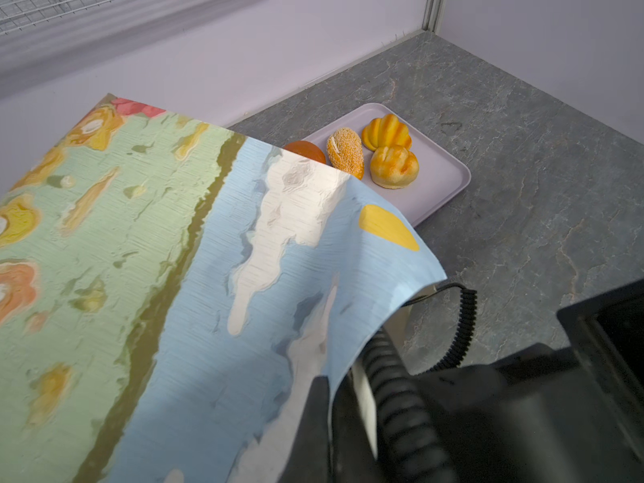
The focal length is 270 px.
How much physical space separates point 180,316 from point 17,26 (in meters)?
0.51

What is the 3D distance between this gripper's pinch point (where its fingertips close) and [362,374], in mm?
21

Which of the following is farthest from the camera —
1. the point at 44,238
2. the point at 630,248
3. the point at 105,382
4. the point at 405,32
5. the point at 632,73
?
the point at 405,32

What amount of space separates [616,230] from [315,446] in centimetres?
57.3

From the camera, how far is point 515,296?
1.224 ft

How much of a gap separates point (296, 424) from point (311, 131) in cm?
53.3

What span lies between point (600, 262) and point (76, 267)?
59.1 cm

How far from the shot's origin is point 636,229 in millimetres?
407

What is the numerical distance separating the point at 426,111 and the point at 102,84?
0.60 metres

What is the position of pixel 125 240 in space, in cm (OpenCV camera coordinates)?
(-11.6, 0.0, 16.2)

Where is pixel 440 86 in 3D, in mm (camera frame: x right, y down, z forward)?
(269, -327, 605)

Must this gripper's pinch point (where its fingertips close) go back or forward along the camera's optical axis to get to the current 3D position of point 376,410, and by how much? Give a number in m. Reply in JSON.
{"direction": "back", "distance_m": 0.020}

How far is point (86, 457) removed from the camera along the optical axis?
120 mm

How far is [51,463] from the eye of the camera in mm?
119

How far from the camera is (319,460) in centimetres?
6.2

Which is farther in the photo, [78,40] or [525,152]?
[525,152]

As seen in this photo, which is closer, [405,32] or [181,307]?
[181,307]

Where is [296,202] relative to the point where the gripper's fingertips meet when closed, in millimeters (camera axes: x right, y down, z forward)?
(-16, -72, 69)

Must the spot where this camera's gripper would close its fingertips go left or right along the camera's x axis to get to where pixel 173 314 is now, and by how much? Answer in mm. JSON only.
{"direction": "left", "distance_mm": 78}

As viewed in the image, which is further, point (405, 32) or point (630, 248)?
point (405, 32)

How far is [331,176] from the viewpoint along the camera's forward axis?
165mm

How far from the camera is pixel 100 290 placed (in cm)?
15.0

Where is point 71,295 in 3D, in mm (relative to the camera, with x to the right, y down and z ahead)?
(-135, 27, 149)

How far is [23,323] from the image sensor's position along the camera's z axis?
5.62 inches

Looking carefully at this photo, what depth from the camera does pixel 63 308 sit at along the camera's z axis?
146mm

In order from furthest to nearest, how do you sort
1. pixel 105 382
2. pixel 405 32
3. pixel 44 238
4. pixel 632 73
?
pixel 405 32 → pixel 632 73 → pixel 44 238 → pixel 105 382

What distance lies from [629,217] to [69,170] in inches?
27.34
